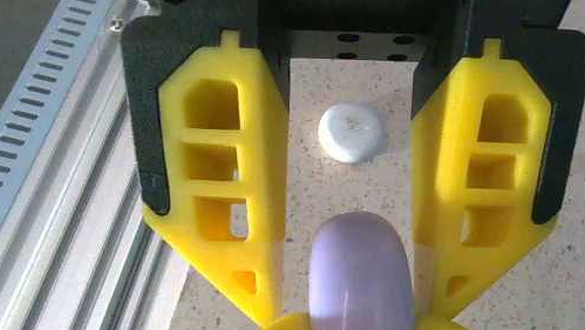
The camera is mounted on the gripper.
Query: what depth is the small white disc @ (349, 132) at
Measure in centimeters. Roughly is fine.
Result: I'd say 35 cm.
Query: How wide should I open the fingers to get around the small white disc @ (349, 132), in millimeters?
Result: Close to 52 mm.
